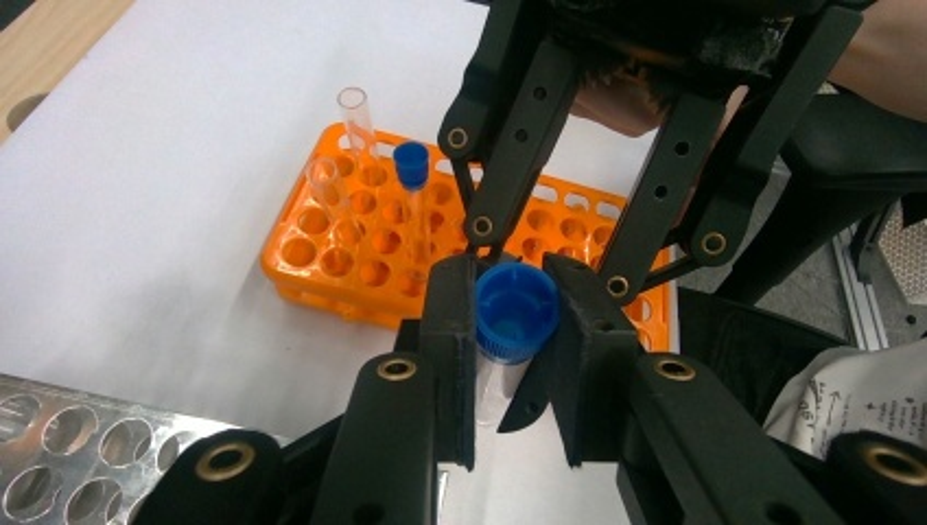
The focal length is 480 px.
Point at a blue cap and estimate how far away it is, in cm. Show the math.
Location: (517, 289)
Endpoints: (518, 263), (518, 362)
Apparent span = 362 − 263 = 99 px
Actual span ≈ 1.9 cm
Distance from the camera = focal length × actual span / apparent span = 480 × 1.9 / 99 = 9.2 cm
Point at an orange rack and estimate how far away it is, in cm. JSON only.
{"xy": [353, 278], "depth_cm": 27.1}
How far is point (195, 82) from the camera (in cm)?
38.7
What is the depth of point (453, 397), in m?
0.077
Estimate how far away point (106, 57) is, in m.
0.387
